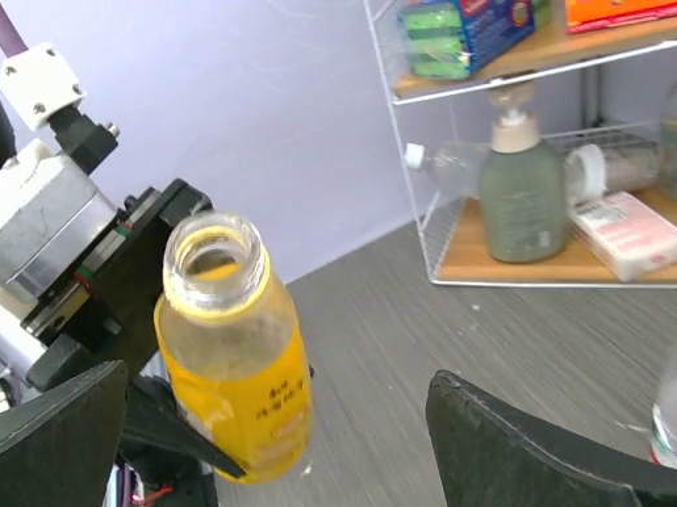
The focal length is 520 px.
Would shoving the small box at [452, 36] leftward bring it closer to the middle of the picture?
Yes
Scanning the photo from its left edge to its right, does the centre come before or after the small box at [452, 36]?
Before
